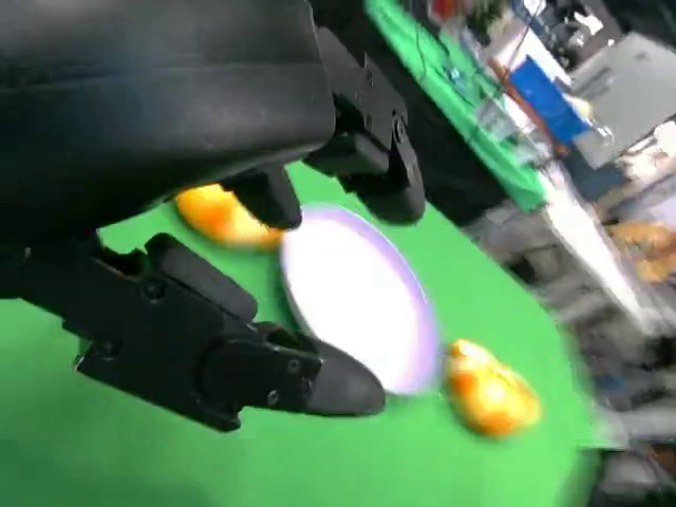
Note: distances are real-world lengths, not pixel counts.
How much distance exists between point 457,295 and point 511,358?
111 millimetres

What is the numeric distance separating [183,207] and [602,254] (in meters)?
1.37

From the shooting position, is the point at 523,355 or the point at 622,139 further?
the point at 622,139

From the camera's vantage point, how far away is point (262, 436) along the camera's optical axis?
260mm

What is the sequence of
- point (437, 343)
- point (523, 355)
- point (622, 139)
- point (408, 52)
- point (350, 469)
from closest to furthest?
point (350, 469) → point (437, 343) → point (523, 355) → point (408, 52) → point (622, 139)

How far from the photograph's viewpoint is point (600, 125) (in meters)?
1.30

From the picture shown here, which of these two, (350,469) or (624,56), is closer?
(350,469)

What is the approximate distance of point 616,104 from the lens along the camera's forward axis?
1301 mm

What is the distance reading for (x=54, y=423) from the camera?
0.637 ft

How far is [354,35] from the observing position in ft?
2.87

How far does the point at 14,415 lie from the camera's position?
0.611 feet

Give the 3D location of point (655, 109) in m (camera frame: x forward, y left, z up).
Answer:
(1.193, -0.904, 0.425)

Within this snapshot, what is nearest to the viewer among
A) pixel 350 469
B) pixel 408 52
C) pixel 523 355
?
pixel 350 469

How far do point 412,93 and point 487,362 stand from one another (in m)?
0.69

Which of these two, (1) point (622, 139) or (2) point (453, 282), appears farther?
(1) point (622, 139)

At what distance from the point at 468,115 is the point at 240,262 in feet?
2.57

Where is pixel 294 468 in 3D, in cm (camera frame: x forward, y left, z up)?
(26.1, 3.1, -13.5)

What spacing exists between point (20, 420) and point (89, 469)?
0.124 ft

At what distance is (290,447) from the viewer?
10.57 inches

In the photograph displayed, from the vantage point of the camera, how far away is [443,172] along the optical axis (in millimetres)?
1044

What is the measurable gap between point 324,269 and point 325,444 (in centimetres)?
15.4

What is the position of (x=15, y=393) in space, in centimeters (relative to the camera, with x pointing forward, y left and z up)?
(19.1, 15.3, -6.5)

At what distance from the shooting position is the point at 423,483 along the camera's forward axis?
1.063 ft
